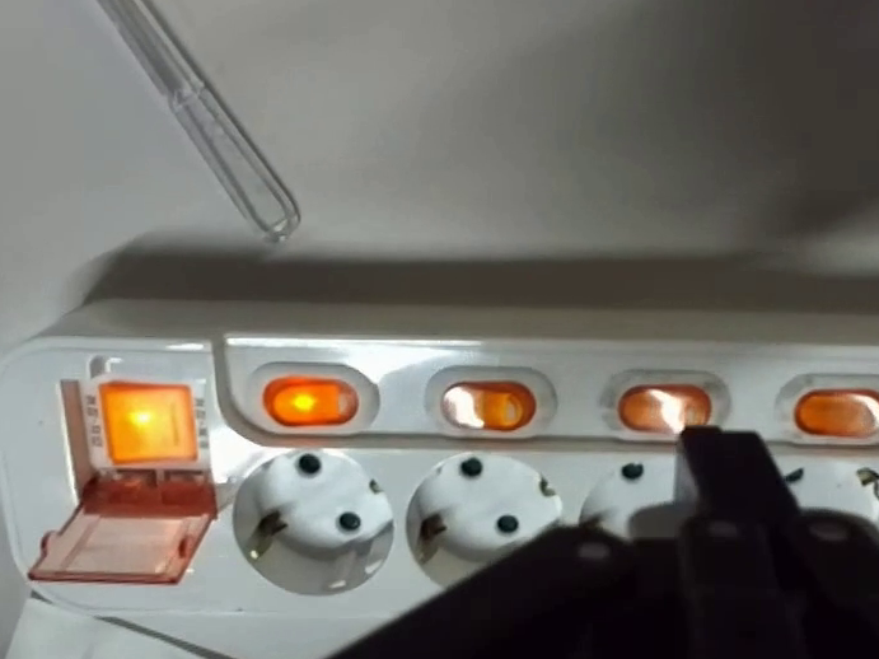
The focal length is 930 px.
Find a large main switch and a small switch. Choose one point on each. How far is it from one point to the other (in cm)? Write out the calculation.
Large main switch: pixel (148, 424), depth ≈ 22.0 cm
Small switch: pixel (312, 401), depth ≈ 21.9 cm
Difference in the image plane ≈ 3.9 cm
Depth difference = 22.0 - 21.9 = 0.1 cm
Total distance = √(difference in the image plane² + depth difference²) = √(3.9² + 0.1²) = 3.9 cm
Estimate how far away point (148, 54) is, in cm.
22.6
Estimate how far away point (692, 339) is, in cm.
21.9
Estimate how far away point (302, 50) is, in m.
0.227
